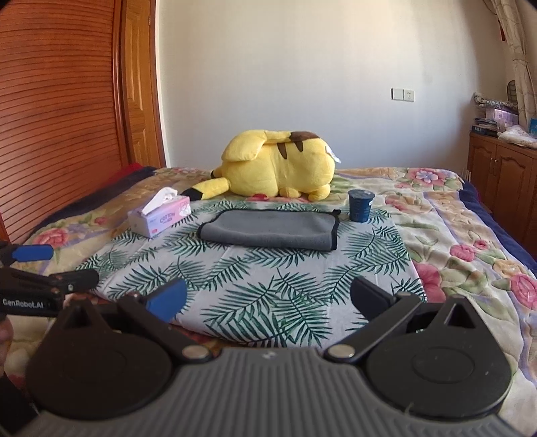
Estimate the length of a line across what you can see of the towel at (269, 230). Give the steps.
Physical size ≈ 28.8 cm
Edges: (197, 229), (337, 231)
Size in pixels = sqrt((337 - 197)^2 + (231 - 229)^2) = 140 px
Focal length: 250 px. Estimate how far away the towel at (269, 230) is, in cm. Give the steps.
Depth = focal length * physical size / size in pixels = 250 * 28.8 / 140 = 51.4 cm
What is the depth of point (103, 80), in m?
0.737
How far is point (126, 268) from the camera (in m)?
0.401
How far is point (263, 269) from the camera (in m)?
0.414
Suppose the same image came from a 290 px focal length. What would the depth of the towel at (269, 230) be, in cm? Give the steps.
Depth = focal length * physical size / size in pixels = 290 * 28.8 / 140 = 59.7 cm
